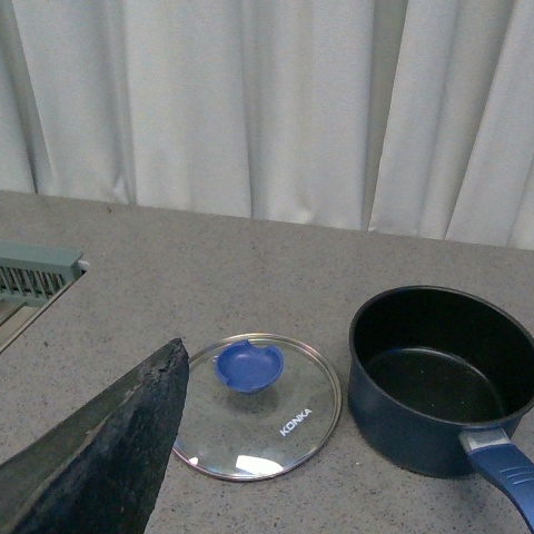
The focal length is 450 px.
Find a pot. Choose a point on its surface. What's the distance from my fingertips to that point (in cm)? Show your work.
Where the fingertips would meet: at (373, 354), depth ≈ 10.2 cm
Pot: at (446, 377), depth ≈ 46.2 cm
Forward = object depth − fingertip depth = 46.2 − 10.2 = 36.0 cm
Right of the fingertips ≈ 11.2 cm
Down from the fingertips ≈ 8.9 cm
Distance = √(forward² + right² + down²) = √(36.0² + 11.2² + 8.9²) = 38.7 cm
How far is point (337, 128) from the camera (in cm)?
63.4
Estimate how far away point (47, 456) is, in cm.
6.4
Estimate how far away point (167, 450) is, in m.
0.09
